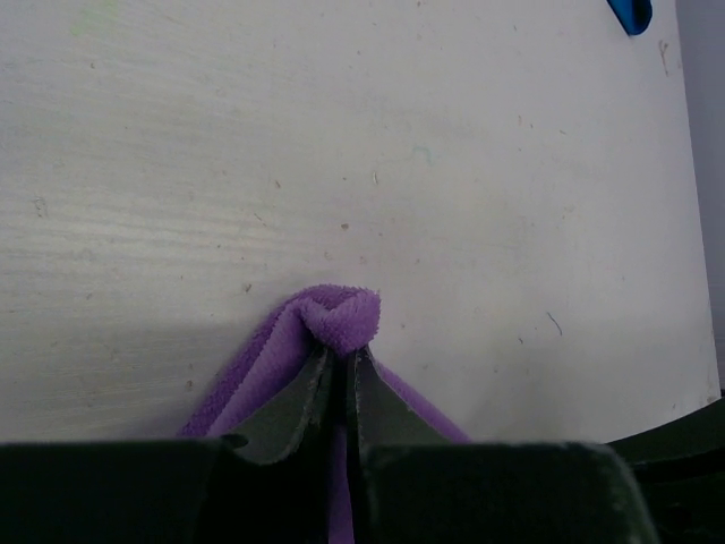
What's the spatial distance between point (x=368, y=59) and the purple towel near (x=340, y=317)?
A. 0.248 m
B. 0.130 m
B.
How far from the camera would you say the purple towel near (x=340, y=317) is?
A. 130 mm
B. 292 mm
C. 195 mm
A.
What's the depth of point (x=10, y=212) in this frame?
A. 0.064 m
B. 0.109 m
B.
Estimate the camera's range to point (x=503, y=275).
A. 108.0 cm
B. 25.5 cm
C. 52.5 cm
B.
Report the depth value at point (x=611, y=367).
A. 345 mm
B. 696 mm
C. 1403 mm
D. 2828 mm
A.
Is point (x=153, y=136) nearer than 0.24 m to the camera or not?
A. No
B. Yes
B.
